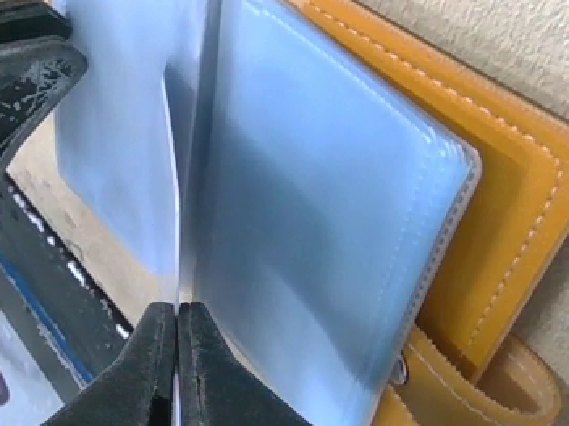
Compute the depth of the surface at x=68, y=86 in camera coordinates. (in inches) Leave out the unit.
6.9
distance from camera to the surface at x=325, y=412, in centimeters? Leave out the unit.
15.1
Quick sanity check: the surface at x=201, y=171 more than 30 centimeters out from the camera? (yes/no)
no
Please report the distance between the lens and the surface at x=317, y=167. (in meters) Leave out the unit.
0.132
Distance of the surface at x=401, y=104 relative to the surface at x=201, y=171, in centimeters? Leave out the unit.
6.0
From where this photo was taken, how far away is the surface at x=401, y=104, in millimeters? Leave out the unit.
115
